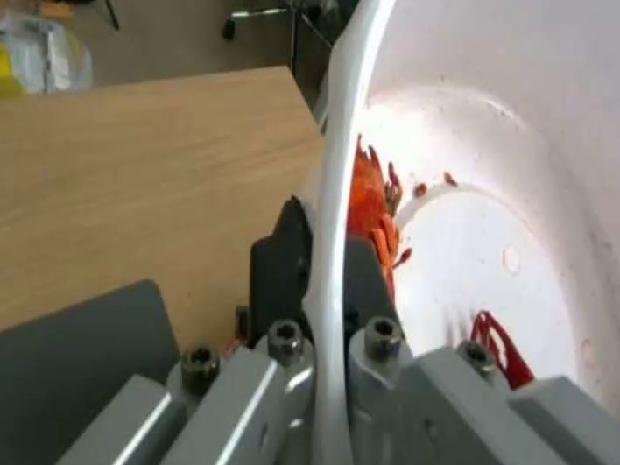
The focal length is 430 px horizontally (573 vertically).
**Question:** Point column 40, row 82 — depth? Round it.
**Answer:** Approximately 1.4m.

**Question:** Which has the lower depth value, point column 490, row 146 or point column 74, row 56?
**Answer:** Point column 490, row 146.

**Question:** how far past point column 169, row 33 is point column 315, row 16, depth-wise
Round it.
**Answer:** Approximately 0.3m.

